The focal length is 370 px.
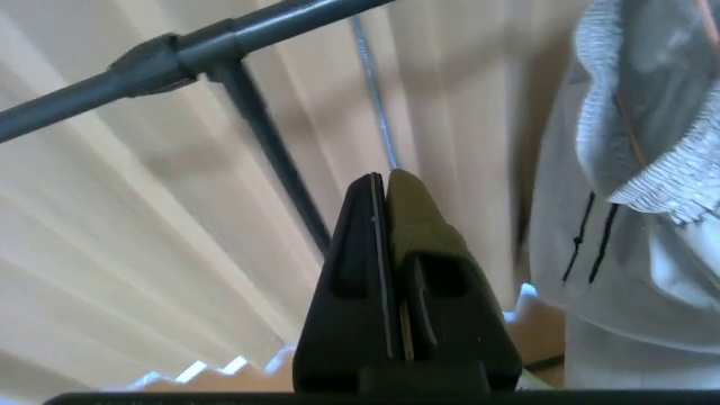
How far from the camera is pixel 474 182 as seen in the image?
718 mm

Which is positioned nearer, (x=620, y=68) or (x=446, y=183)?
(x=620, y=68)

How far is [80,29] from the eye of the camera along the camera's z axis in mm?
394

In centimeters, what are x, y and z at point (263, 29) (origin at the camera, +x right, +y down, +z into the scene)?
(-5.7, -10.6, 22.0)

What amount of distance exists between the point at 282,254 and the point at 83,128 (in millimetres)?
444

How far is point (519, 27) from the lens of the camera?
485mm

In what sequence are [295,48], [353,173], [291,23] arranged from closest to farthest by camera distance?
[291,23], [295,48], [353,173]

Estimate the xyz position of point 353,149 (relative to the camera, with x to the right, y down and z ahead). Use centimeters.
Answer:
(-0.7, -9.2, 61.6)

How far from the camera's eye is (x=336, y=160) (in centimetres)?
62.9

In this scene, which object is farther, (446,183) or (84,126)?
(446,183)

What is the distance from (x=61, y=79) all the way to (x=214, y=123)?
186 mm

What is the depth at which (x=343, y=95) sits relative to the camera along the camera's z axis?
53.7 centimetres

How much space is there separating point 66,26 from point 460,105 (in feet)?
1.704

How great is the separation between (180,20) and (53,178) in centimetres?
36.7

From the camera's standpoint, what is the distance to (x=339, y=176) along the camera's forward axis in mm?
657

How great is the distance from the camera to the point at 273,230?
0.763 m

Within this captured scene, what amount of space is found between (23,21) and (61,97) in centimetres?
24.7

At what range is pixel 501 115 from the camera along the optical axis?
59.0cm

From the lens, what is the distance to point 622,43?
0.327 meters

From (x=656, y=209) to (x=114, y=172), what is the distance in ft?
2.270

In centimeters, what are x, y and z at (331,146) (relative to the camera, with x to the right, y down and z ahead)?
(-4.4, -9.5, 60.7)

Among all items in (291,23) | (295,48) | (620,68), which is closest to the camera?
(291,23)

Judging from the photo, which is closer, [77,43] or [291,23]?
[291,23]
